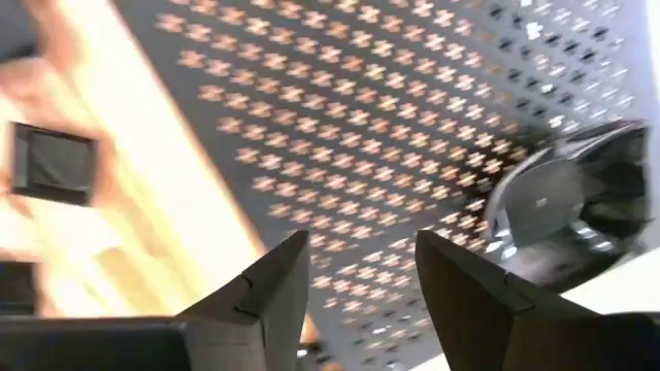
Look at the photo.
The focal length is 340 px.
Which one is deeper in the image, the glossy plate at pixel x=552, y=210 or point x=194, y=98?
The glossy plate at pixel x=552, y=210
